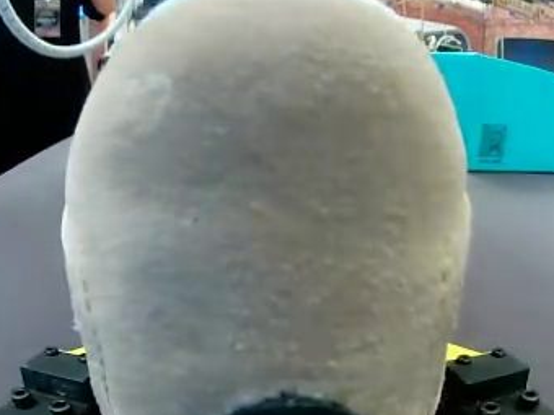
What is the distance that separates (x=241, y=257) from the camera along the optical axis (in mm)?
45

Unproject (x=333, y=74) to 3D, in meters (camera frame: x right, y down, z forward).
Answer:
(0.008, -0.018, 0.044)

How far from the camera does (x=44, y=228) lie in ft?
0.788

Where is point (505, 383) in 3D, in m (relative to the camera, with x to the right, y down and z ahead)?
(0.054, 0.041, 0.060)

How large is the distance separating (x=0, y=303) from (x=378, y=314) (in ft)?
0.695

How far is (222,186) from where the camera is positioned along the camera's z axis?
0.045 m

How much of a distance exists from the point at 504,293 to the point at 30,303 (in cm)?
27.4

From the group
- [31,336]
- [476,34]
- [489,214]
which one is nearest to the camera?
[31,336]

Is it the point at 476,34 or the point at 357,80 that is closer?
the point at 357,80

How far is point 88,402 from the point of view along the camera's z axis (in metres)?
0.059

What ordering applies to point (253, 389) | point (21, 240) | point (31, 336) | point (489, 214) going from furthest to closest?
point (489, 214) → point (21, 240) → point (31, 336) → point (253, 389)

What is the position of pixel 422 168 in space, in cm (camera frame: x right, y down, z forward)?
(2.2, -0.6, 4.8)

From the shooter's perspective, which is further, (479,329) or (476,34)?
(476,34)

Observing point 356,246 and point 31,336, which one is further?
point 31,336

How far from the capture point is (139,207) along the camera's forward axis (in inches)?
1.82

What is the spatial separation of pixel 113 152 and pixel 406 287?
0.049 meters

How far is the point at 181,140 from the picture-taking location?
45 mm

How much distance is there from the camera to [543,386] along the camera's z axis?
99 millimetres

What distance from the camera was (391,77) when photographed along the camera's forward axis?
46mm

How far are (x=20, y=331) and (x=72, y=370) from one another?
112 mm

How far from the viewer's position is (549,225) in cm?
23.4

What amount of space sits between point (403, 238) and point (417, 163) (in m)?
0.011
